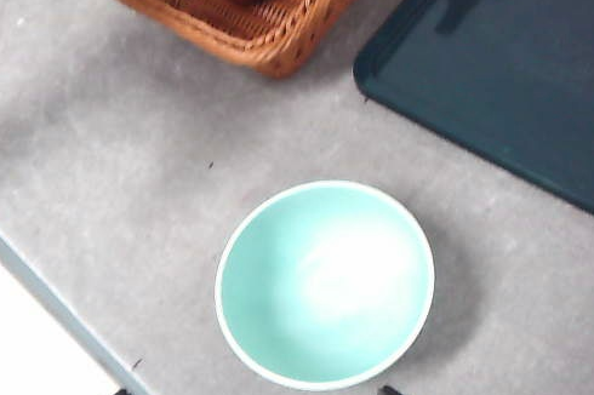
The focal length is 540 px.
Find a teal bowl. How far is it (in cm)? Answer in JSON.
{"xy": [324, 279], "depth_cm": 35.7}
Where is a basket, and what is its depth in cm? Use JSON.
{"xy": [273, 34], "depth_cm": 35.8}
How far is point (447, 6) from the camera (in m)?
0.389
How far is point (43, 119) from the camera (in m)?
0.494
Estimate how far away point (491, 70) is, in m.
0.361
